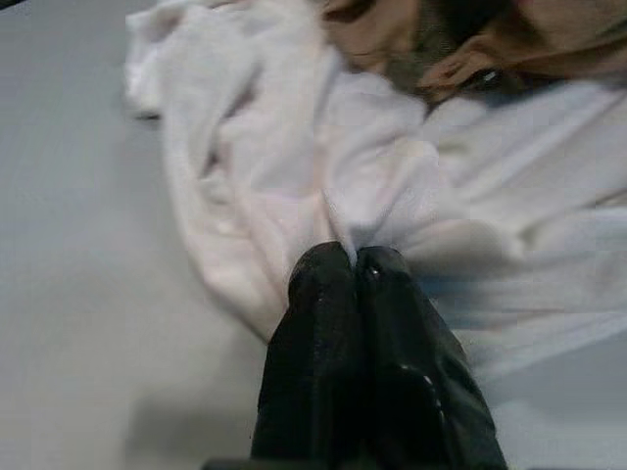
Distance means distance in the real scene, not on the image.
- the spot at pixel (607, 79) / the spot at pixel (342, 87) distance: 3.1 in
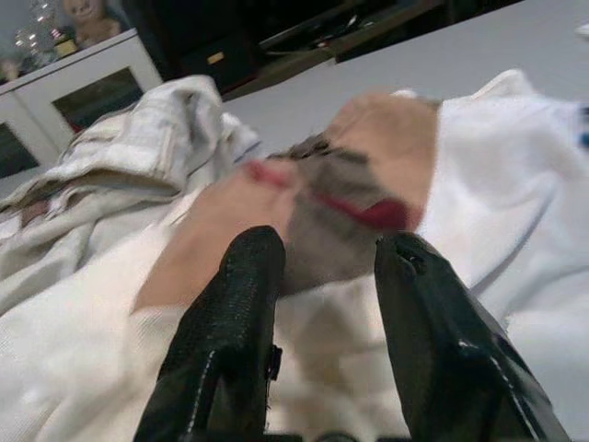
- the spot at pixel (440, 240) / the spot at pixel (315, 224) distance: 2.1 in
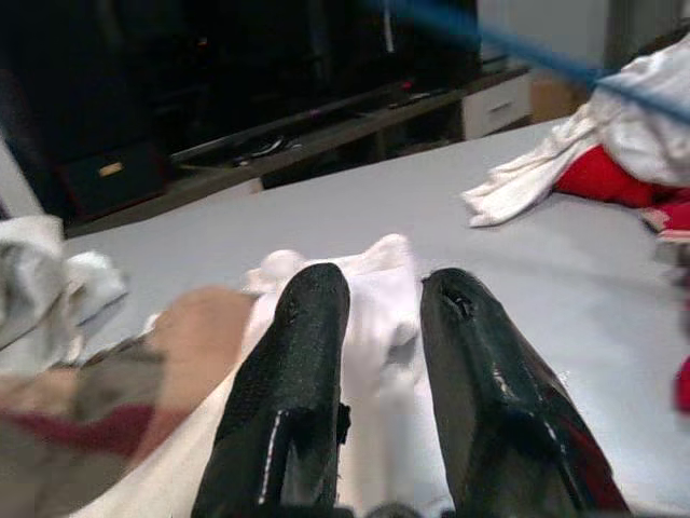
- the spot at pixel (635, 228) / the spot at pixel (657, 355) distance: 6.4 in
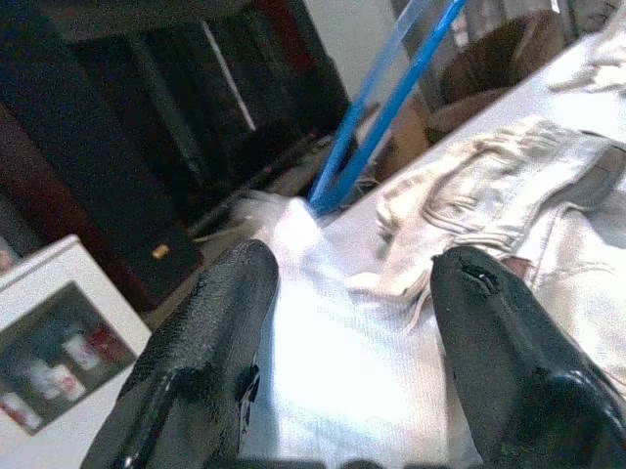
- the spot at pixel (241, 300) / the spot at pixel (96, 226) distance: 39.3 in
